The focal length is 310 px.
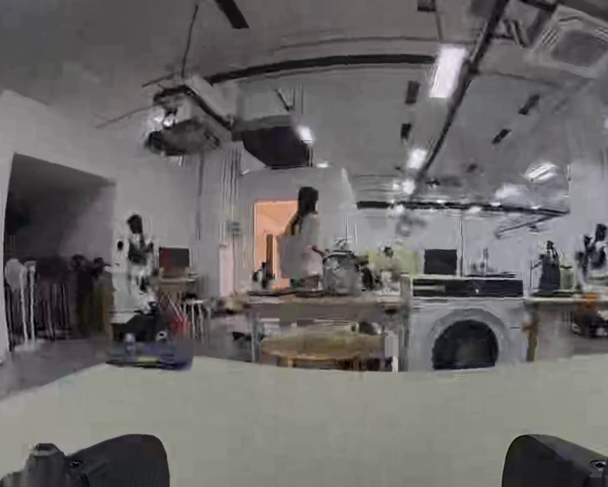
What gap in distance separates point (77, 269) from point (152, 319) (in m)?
1.825

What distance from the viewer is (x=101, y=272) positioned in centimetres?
382.9

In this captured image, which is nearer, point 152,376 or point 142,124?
point 152,376

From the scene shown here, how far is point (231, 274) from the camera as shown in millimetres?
6640

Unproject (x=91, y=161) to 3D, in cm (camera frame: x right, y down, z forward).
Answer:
(-328.0, -136.6, 400.9)

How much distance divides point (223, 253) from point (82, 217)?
2937mm

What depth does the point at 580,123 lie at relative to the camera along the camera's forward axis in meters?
4.725

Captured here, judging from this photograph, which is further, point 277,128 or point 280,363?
point 277,128

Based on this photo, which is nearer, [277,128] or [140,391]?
[140,391]

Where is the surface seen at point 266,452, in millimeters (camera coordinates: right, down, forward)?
(-74, 362, 452)

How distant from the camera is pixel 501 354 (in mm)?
1246

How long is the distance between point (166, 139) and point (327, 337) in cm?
534.9

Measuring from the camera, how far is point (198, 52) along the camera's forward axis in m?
5.317

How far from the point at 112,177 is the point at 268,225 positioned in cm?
348.3

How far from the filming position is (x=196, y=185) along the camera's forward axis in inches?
253.46

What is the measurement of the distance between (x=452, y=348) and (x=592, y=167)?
6710mm

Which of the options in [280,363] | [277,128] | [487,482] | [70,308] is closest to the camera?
[487,482]

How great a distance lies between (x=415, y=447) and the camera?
1.463 ft

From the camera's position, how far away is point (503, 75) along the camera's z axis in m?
5.355

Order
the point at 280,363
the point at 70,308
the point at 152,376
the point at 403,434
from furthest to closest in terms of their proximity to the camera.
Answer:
1. the point at 70,308
2. the point at 280,363
3. the point at 152,376
4. the point at 403,434

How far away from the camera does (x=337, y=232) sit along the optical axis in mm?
6594

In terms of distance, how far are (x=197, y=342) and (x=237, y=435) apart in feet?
11.301

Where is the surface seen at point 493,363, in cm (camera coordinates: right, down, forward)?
(95.7, 58.1, 126.6)
